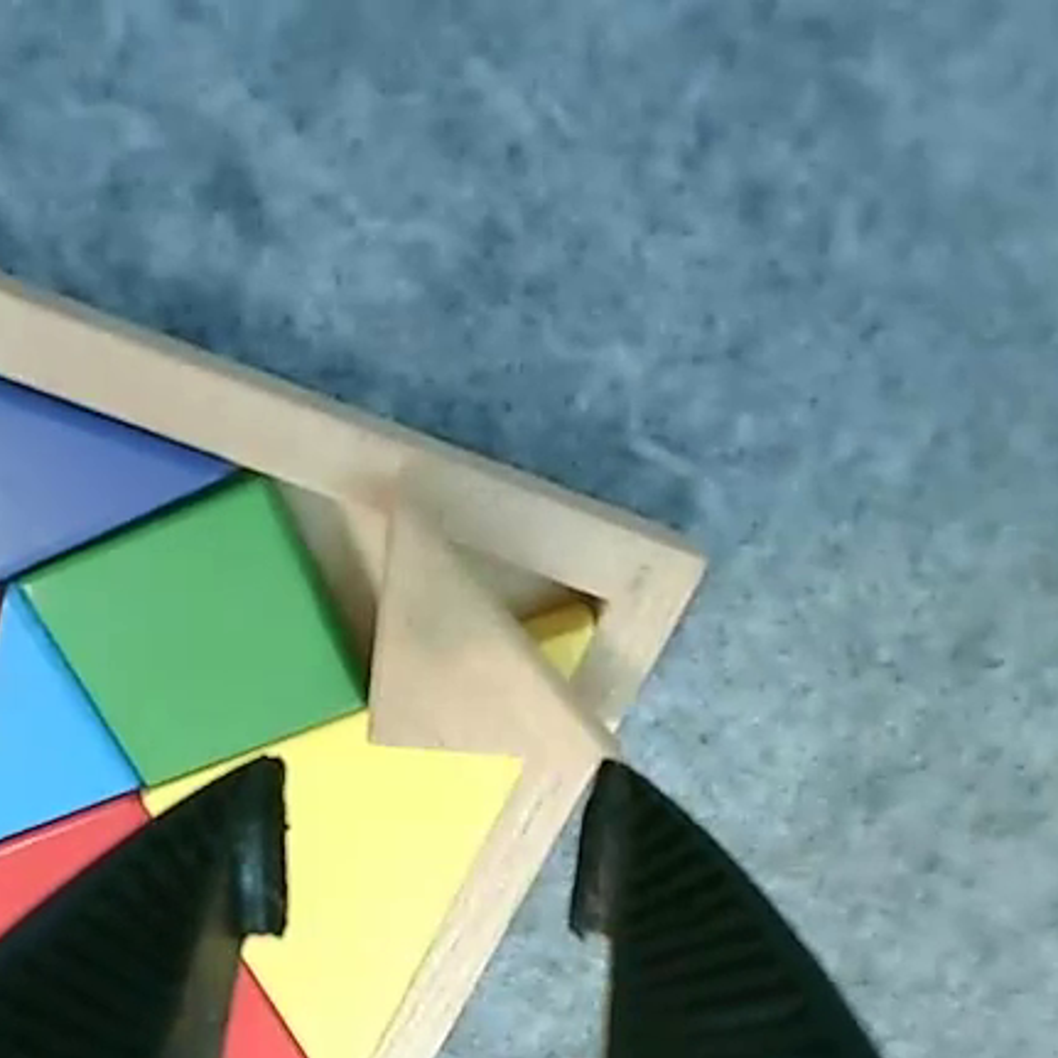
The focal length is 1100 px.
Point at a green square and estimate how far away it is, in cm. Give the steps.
Pixel: (195, 624)
Edges: (88, 689), (318, 584)
Size in the image = √((318 - 88)² + (689 - 584)²) = 253 px
Physical size ≈ 3.5 cm
Depth = focal length × physical size / size in the image = 1100 × 3.5 / 253 = 15.2 cm
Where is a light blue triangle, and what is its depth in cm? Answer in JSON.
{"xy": [42, 759], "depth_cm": 15.5}
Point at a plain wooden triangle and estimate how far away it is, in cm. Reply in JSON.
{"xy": [462, 686], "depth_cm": 14.6}
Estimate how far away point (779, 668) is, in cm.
16.0
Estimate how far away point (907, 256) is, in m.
0.14
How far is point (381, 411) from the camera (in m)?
0.14
